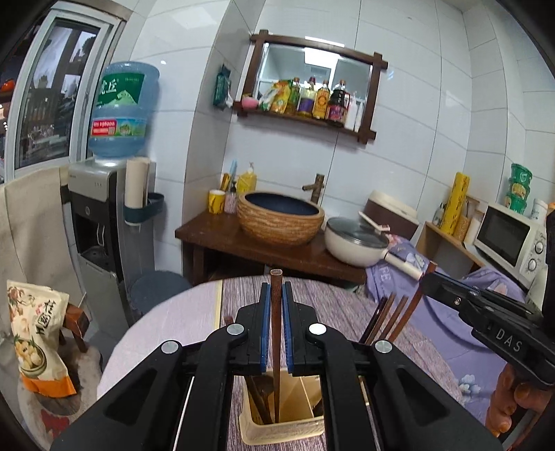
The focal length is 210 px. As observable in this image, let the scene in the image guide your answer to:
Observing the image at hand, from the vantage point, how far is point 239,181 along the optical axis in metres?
1.101

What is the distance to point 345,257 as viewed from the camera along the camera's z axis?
0.789m

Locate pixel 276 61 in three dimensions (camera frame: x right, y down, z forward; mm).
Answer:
(-6, -959, 907)

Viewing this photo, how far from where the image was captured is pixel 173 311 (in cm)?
41.7

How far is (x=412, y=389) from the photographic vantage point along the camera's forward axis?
0.044 metres

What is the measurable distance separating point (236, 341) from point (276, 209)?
3.336ft

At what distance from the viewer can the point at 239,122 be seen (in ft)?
3.461

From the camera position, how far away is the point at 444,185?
1.009m

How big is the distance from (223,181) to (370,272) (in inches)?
34.08

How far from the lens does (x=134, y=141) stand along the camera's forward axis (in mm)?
629

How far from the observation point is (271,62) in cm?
91.3

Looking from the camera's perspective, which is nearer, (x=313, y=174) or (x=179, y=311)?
(x=179, y=311)

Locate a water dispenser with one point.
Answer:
(104,208)

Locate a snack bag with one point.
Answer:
[38, 340]

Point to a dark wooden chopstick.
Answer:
[275, 330]

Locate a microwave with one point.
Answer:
[510,239]

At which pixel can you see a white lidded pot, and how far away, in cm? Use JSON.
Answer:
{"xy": [357, 243], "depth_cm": 74.2}

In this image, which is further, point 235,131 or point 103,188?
point 235,131

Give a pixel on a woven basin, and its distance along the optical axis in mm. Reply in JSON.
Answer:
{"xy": [281, 219], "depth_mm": 766}

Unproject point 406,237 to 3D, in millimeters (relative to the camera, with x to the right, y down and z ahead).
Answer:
(648, 22, 927)

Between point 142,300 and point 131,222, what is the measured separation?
324 millimetres

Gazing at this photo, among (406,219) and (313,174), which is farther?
(313,174)

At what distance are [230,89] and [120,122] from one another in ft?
1.810
